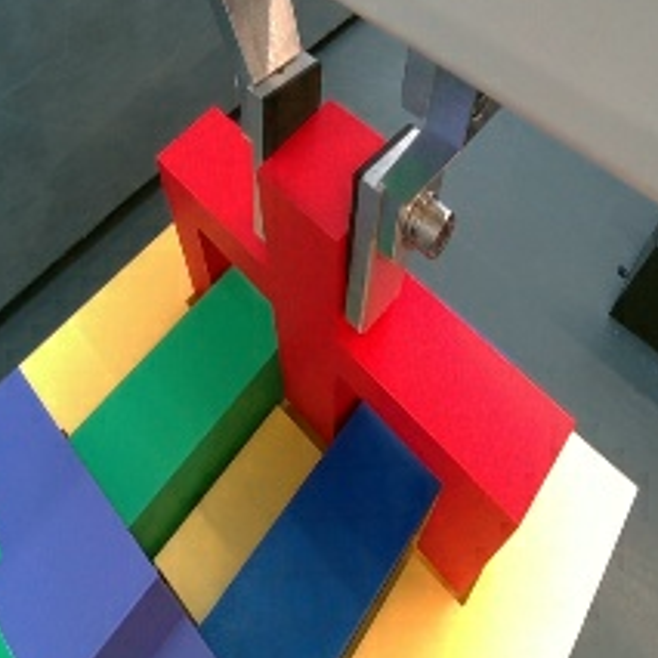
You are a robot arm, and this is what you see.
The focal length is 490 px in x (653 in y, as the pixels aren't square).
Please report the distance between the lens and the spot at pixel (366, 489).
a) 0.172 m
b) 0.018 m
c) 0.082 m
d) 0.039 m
a

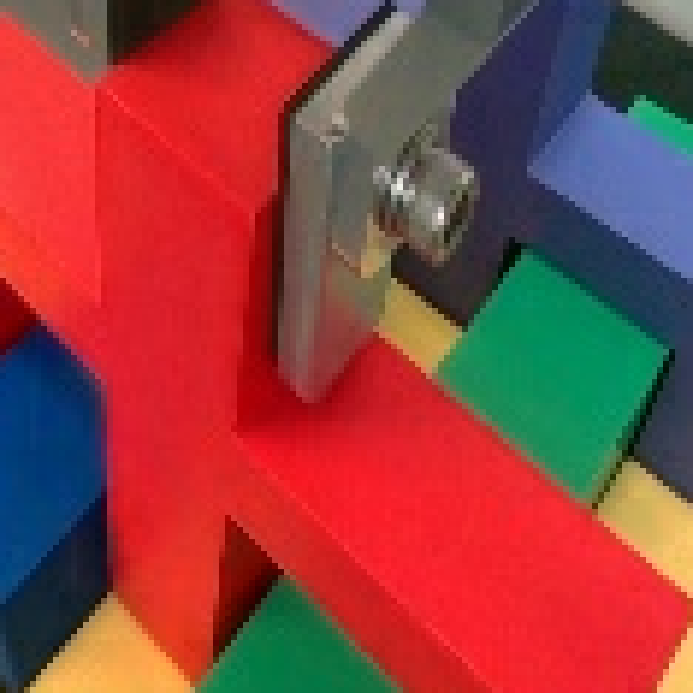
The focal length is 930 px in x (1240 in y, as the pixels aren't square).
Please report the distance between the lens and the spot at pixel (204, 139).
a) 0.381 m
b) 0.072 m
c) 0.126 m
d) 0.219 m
c

